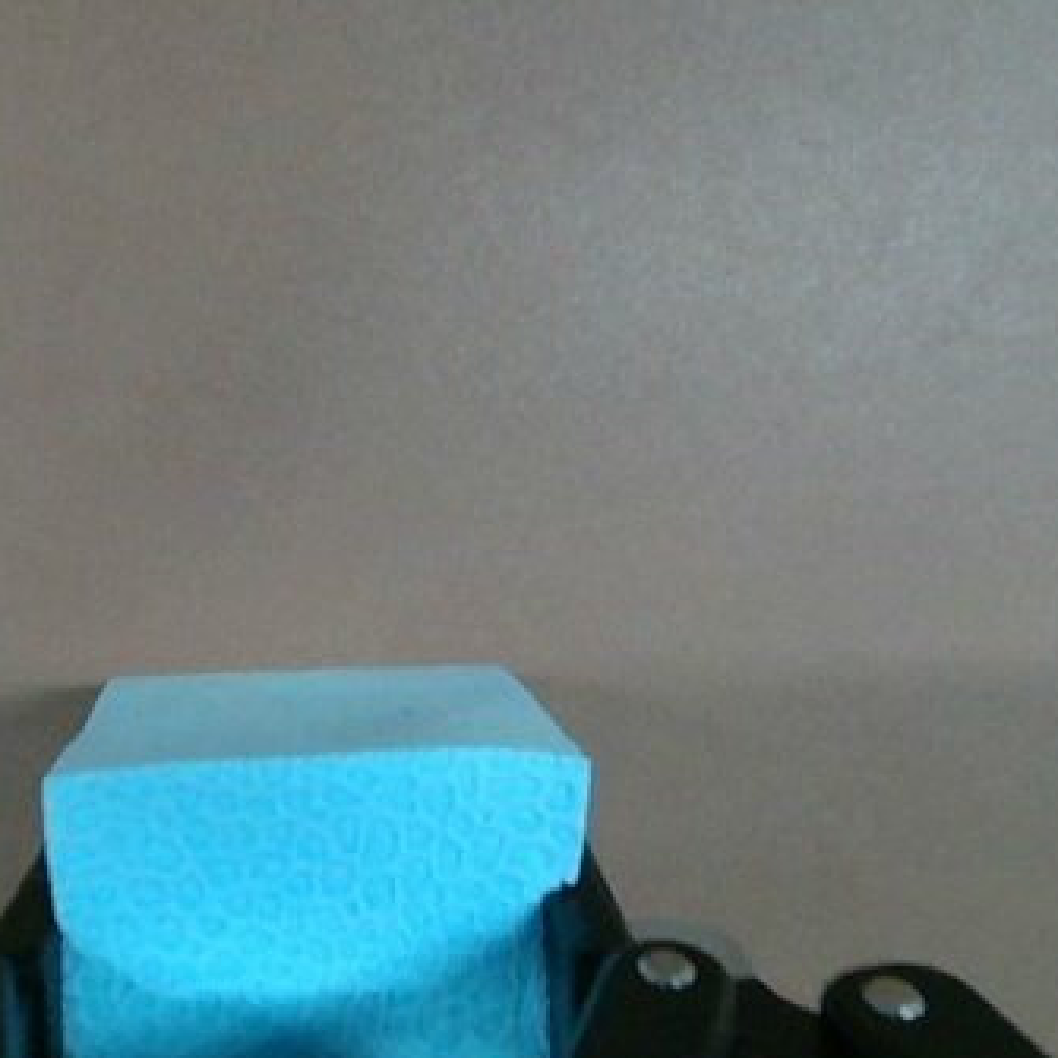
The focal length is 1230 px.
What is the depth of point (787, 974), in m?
0.213
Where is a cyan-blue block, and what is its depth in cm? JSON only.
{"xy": [304, 863], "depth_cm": 12.3}
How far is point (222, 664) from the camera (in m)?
0.208
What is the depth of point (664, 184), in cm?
21.7
